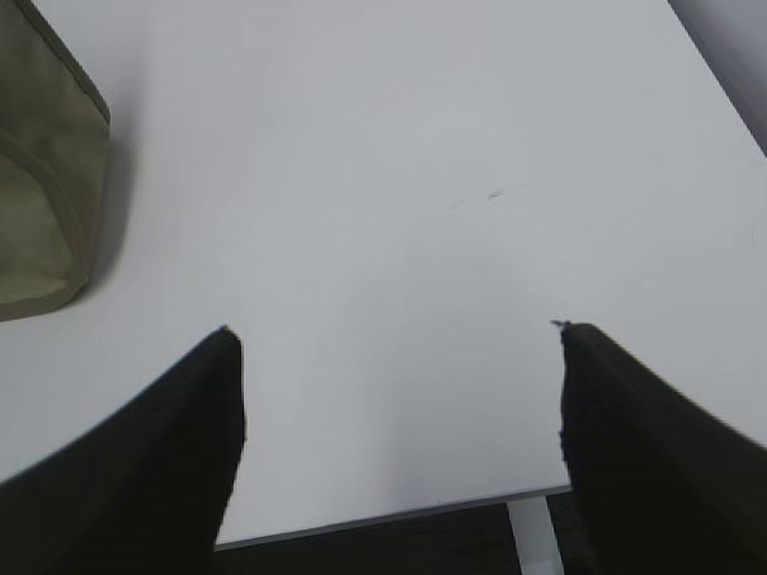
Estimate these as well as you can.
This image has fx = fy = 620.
the bag at (55, 114) approach depth from the gripper tips: 297 mm.
the bag at (55, 114) left/right of gripper: Left.
